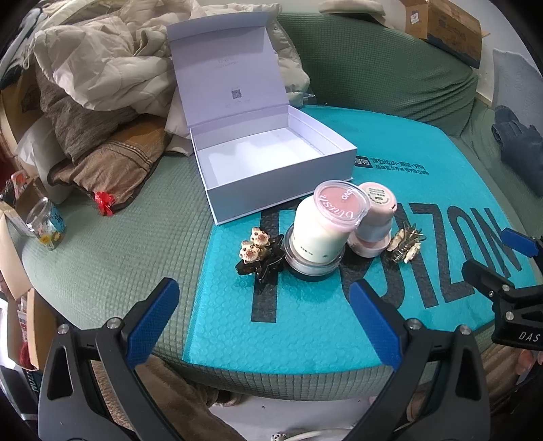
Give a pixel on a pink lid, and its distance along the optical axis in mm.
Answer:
(340, 201), 167 mm

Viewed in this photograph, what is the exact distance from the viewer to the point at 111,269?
227 mm

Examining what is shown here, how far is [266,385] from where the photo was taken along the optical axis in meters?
0.16

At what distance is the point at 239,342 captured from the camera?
16.9cm

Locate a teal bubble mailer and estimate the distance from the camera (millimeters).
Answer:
[424, 210], 267 millimeters

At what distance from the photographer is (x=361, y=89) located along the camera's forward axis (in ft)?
1.70

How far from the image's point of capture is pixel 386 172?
33.1 centimetres

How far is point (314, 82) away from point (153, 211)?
575mm

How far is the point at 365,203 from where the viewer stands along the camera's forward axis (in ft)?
0.55

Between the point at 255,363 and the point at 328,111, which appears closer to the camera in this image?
the point at 255,363

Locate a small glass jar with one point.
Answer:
(46,224)

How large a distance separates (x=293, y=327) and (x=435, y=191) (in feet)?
1.16

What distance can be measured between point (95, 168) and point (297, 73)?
0.54 m

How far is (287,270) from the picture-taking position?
0.727 feet

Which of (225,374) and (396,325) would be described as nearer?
(396,325)

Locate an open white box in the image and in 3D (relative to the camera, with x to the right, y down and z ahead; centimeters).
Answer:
(272,159), at (1.2, -10.1, 35.4)

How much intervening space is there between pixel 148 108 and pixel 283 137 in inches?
11.87

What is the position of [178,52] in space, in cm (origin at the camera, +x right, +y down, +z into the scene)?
(-18.0, -34.3, 30.4)

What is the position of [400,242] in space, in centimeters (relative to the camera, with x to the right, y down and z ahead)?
(16.4, 3.0, 21.4)

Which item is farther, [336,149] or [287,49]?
[287,49]

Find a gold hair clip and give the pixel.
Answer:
[406, 246]

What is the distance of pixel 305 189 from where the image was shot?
0.934 ft
